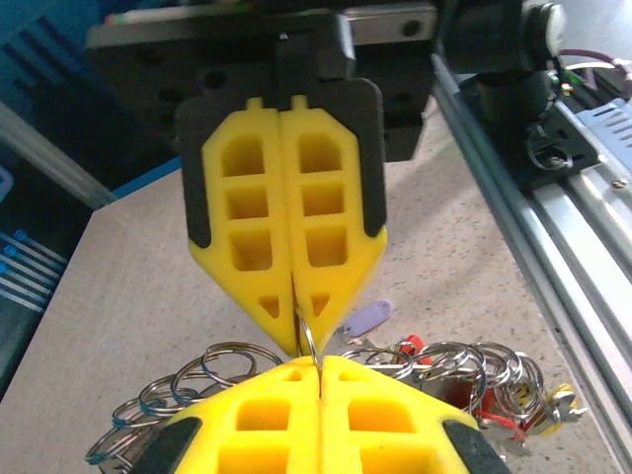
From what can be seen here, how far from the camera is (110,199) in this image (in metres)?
0.839

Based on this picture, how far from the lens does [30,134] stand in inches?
28.82

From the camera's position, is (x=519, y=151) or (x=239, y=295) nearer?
(x=239, y=295)

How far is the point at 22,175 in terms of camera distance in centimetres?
72.4

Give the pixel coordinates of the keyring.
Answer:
[309,337]

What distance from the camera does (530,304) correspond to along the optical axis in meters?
0.294

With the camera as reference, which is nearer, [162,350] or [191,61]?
[191,61]

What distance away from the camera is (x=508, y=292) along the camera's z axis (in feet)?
1.010

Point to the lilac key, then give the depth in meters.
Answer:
(366, 318), 0.354 meters

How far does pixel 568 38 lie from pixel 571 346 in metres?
0.386

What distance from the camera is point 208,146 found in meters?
0.095

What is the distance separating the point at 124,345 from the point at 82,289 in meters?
0.206

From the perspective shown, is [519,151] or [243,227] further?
[519,151]

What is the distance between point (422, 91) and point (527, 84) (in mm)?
286

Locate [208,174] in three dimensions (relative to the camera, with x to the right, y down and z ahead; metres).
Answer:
(-0.026, -0.015, 0.094)

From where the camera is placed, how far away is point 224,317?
44.2 cm

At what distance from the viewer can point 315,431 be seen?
0.199ft

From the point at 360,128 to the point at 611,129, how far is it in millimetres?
374

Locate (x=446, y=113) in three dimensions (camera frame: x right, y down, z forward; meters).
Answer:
(0.162, -0.153, 0.474)
